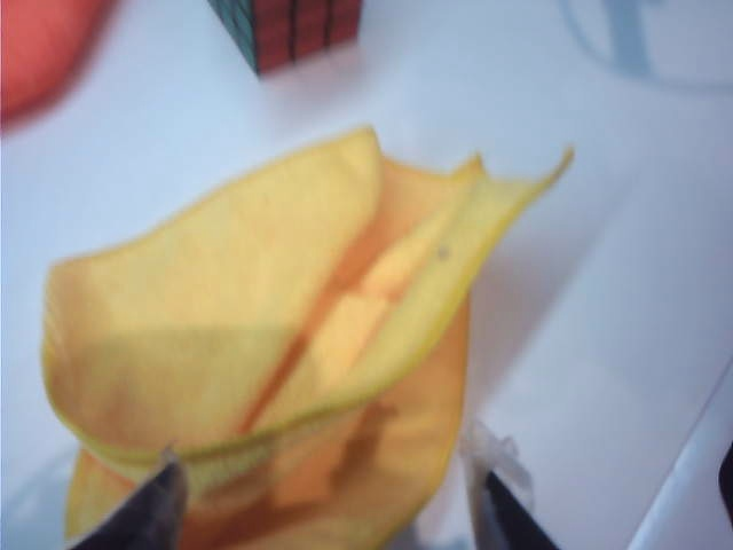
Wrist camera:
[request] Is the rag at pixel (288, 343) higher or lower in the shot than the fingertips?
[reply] The rag at pixel (288, 343) is higher in the shot.
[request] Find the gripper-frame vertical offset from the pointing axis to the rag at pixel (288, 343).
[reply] Go 1.2 in down.
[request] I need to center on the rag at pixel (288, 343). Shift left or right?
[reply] From what I can see, left.
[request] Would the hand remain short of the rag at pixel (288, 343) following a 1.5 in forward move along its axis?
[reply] yes
